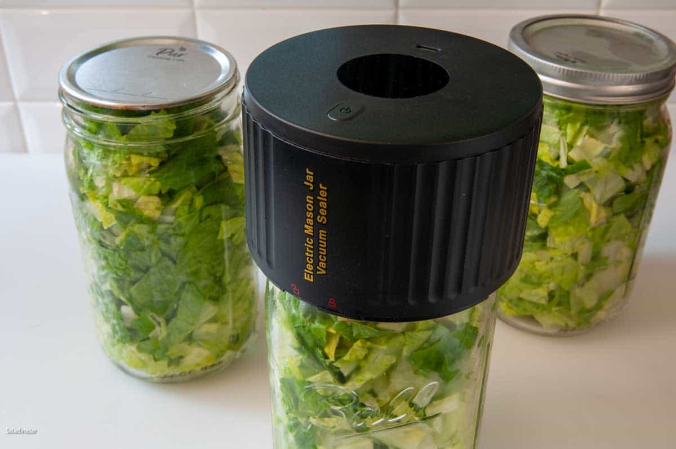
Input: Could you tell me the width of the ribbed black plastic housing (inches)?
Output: 4.4
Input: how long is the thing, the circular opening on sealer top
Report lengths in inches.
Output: 1.8
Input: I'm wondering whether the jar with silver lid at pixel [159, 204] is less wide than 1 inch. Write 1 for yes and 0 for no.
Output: 0
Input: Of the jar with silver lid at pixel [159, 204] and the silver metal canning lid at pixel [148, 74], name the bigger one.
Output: jar with silver lid
